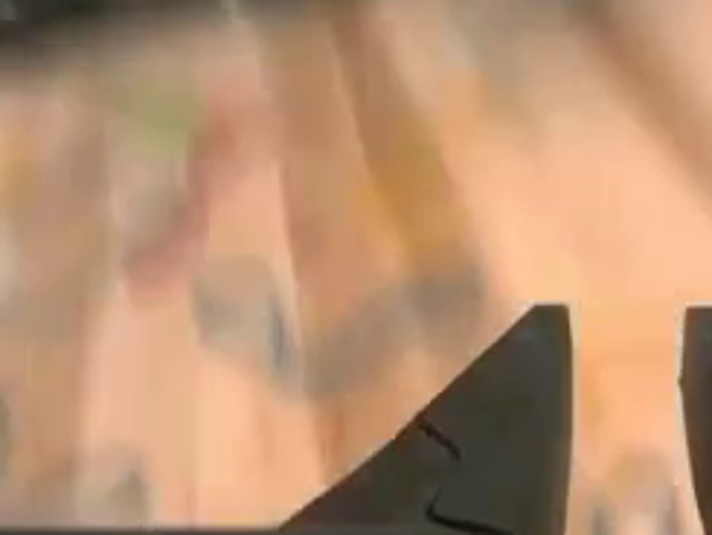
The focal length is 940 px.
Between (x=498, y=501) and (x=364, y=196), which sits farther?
(x=364, y=196)

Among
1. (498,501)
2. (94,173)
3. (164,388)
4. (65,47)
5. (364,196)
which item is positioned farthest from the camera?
(65,47)

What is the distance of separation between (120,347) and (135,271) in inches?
1.92

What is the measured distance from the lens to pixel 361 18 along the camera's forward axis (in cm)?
58.7

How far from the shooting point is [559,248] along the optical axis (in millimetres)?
385

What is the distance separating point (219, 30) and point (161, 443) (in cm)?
33.6

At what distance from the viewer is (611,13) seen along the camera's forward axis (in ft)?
1.687

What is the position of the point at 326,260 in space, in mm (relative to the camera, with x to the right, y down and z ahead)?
(-11, -4, 422)

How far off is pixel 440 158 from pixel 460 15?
143 mm

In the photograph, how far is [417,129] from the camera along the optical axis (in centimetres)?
47.9

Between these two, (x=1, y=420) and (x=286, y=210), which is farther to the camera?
(x=286, y=210)

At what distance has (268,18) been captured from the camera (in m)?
0.620

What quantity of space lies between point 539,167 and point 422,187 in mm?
55

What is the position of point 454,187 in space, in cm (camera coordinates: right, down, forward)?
(4.6, -3.7, 43.5)

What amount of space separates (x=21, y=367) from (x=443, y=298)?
0.583 ft

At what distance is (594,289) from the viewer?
36.2cm

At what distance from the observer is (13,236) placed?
50.5 cm

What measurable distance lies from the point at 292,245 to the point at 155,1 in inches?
12.38

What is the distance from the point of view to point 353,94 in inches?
20.59

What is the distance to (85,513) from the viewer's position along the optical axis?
358 mm

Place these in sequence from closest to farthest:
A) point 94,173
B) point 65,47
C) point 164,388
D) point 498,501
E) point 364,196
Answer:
point 498,501 < point 164,388 < point 364,196 < point 94,173 < point 65,47

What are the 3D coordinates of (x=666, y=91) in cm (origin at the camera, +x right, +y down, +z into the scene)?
(15.2, -8.6, 44.3)

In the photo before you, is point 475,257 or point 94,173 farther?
point 94,173
